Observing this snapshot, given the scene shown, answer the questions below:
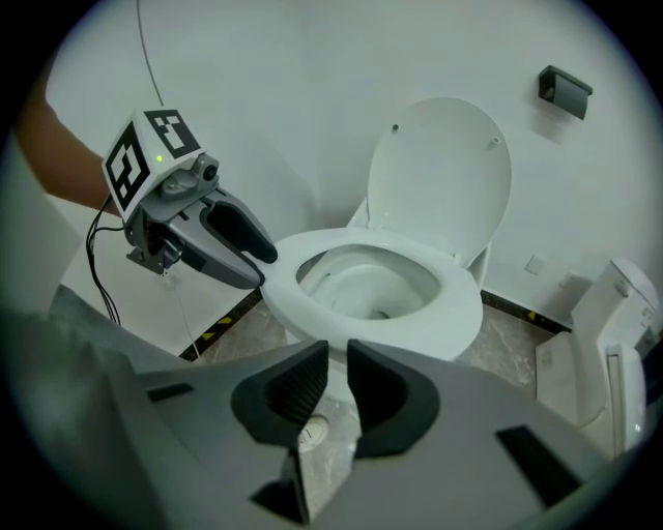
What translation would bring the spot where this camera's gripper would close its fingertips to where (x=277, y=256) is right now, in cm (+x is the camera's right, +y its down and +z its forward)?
(-6.6, -6.3, 8.2)

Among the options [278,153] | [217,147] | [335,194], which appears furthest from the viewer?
[335,194]

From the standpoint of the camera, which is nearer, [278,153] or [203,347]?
[203,347]

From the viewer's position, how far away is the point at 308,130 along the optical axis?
73.7 cm

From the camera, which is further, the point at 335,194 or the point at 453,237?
the point at 335,194

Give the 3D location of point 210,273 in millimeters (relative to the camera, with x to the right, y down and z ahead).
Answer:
(-105, 8, 111)

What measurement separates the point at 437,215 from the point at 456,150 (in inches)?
6.76

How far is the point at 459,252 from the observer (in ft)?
1.12

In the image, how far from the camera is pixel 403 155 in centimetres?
35.6

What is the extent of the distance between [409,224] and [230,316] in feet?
2.78

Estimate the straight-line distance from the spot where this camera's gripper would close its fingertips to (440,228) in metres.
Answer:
0.41

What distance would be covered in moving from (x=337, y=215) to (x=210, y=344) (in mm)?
1021

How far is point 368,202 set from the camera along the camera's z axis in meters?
0.48

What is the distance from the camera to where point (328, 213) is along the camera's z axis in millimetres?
1037

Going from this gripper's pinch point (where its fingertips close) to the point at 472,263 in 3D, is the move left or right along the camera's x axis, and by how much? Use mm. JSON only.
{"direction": "right", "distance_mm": 358}

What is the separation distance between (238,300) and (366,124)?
1.03 metres

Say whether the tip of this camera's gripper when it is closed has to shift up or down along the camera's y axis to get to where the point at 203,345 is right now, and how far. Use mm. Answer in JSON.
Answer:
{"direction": "down", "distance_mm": 325}

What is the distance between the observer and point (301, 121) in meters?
0.68

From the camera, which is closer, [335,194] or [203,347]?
[203,347]

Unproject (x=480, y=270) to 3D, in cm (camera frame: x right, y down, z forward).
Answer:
(34.9, 1.5, 29.8)

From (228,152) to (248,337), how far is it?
820mm

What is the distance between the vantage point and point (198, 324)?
530mm

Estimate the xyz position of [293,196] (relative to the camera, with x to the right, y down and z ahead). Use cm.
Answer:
(-24.1, -39.3, 83.8)

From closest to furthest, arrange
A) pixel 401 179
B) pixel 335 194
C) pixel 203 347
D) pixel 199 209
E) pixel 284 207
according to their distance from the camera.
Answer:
pixel 199 209, pixel 401 179, pixel 203 347, pixel 284 207, pixel 335 194

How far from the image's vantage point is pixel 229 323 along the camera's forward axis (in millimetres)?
654

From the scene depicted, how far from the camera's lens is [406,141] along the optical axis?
1.088ft

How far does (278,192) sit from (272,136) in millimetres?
285
